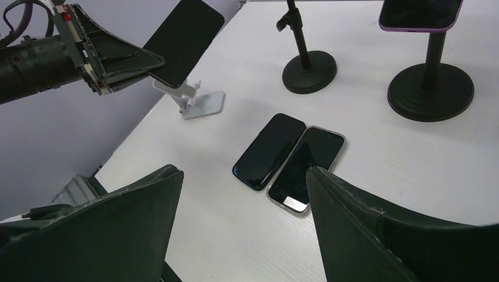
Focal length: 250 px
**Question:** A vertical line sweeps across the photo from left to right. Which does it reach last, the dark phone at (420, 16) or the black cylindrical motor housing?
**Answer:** the dark phone

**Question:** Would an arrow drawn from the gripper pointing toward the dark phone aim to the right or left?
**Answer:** right

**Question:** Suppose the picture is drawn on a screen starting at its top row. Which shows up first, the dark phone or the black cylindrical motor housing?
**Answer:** the dark phone

